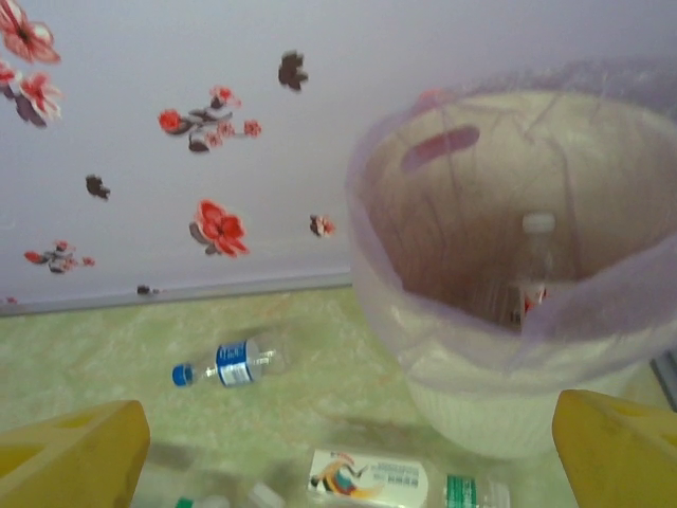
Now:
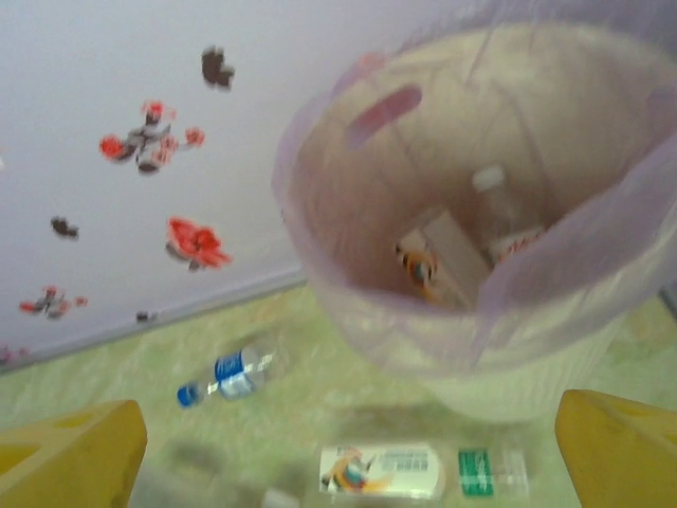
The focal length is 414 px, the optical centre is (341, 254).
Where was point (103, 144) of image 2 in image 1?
[162, 116]
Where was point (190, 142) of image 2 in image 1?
[247, 132]
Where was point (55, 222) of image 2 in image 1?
[90, 180]
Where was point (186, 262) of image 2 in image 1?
[204, 246]
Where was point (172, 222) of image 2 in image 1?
[203, 204]
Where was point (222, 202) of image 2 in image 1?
[258, 195]
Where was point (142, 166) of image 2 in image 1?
[193, 144]
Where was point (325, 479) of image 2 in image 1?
[314, 480]
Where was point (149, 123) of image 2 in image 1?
[213, 106]
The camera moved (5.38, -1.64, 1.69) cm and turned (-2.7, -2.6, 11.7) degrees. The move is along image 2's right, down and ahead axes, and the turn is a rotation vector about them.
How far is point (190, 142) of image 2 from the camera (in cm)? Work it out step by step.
Same point in image 1: (247, 132)
Lens distortion: small
Corrected for the turn = (247, 132) rotated by (2.7, 2.6, -11.7) degrees = (241, 132)
Parallax in x = 241 − 190 = 51 px
Pixels from centre = 241 − 341 = -100 px
Depth = (focal length × move right − pixels from centre × move ahead) ÷ parallax = (414 × 5.38 − (-100) × 1.69) ÷ 51 = (2227.32 − (-169)) ÷ 51 = 2396.32 ÷ 51 = 47.0 cm
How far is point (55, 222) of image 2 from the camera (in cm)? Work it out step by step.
Same point in image 1: (90, 180)
Lens distortion: small
Corrected for the turn = (90, 180) rotated by (2.7, 2.6, -11.7) degrees = (102, 212)
Parallax in x = 102 − 55 = 47 px
Pixels from centre = 102 − 341 = -239 px
Depth = (focal length × move right − pixels from centre × move ahead) ÷ parallax = (414 × 5.38 − (-239) × 1.69) ÷ 47 = (2227.32 − (-403.91)) ÷ 47 = 2631.23 ÷ 47 = 56.0 cm
